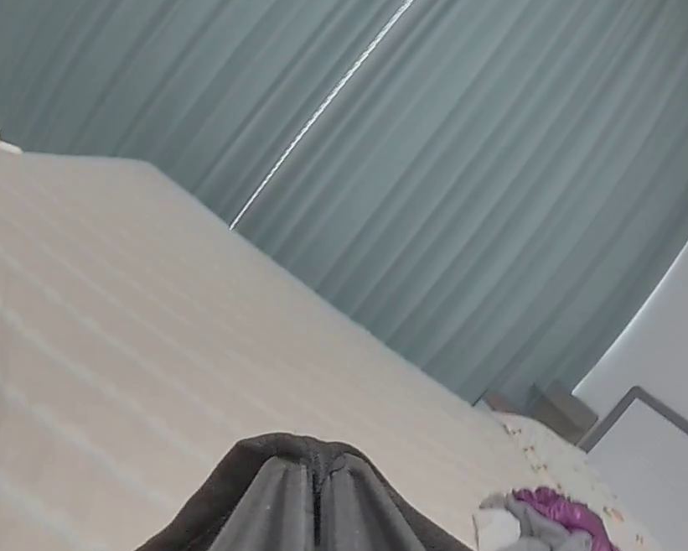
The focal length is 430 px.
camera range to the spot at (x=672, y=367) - 1535 millimeters
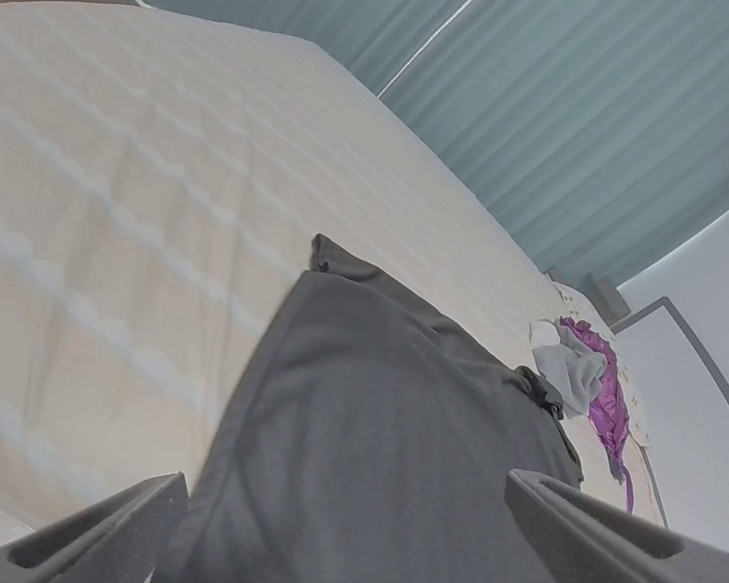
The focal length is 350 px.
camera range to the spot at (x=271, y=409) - 215 millimeters
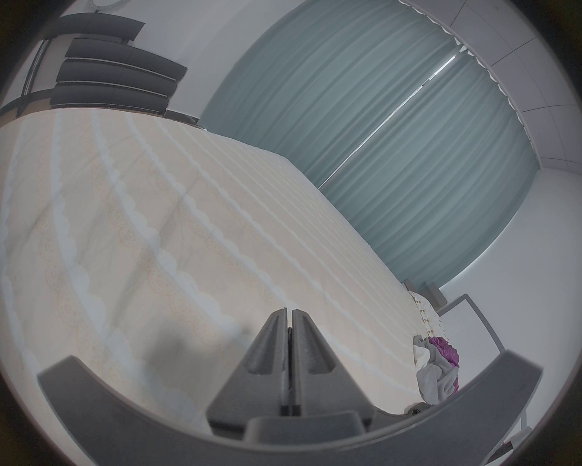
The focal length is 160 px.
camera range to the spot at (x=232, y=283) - 163 millimeters
